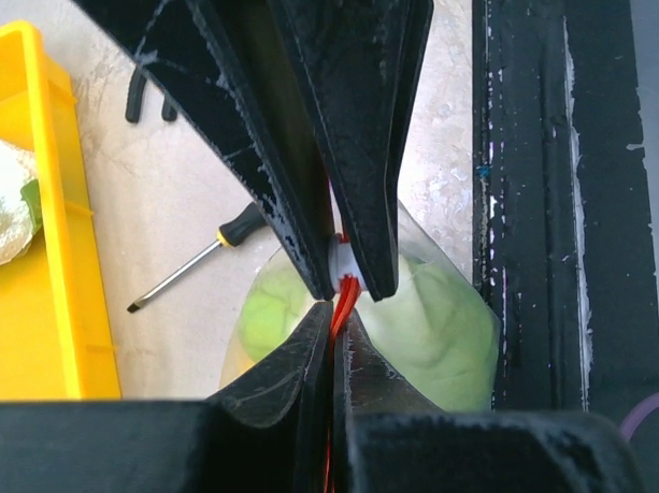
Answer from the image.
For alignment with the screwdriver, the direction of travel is left.
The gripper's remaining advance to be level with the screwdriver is 16.9 centimetres.
